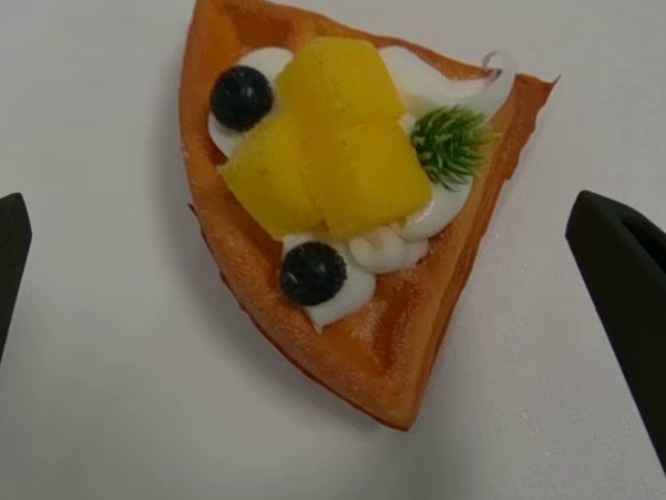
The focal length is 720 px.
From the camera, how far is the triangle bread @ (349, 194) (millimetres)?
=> 139 millimetres
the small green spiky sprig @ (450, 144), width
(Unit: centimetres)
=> 1.6 centimetres
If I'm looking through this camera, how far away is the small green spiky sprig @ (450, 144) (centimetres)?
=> 14.6 centimetres
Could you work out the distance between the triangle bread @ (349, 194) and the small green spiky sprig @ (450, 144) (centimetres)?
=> 2.5 centimetres
